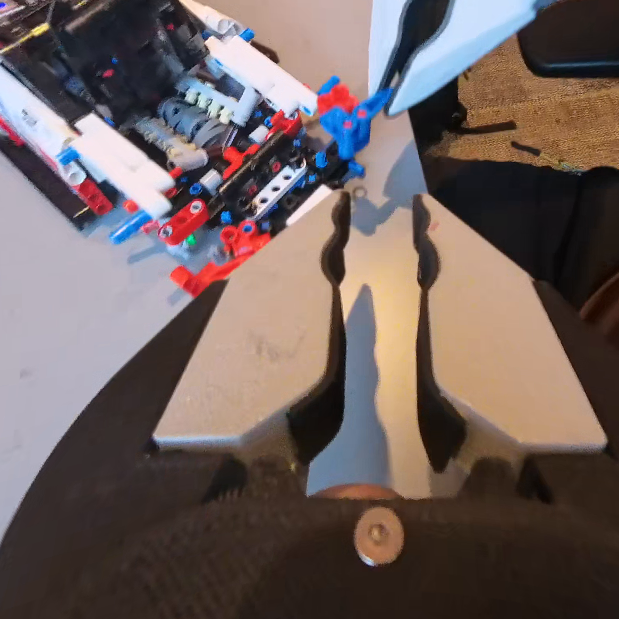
Compute the depth of the spot at pixel [506, 138] in camera coordinates. (Unit: cm) Answer: 94.4 centimetres
If I'm looking through this camera, how far away is the spot at pixel [183, 226]? (Unit: cm) Answer: 19.3 centimetres
Please report the distance between the lens and the spot at pixel [584, 166]. (Unit: cm) Answer: 88.8 centimetres
Work out how far the spot at pixel [112, 451] is from the camera's viewpoint. (Unit: cm) Answer: 7.3 centimetres
how far away is the spot at pixel [324, 119] from the camera in this shot
(Unit: cm) Answer: 15.8 centimetres
Please tell me the depth of the spot at pixel [585, 616] as seen from the camera. (Unit: cm) Answer: 4.6 centimetres
So how far away from us is the spot at pixel [515, 139] in this picture? (Unit: cm) Answer: 93.7 centimetres
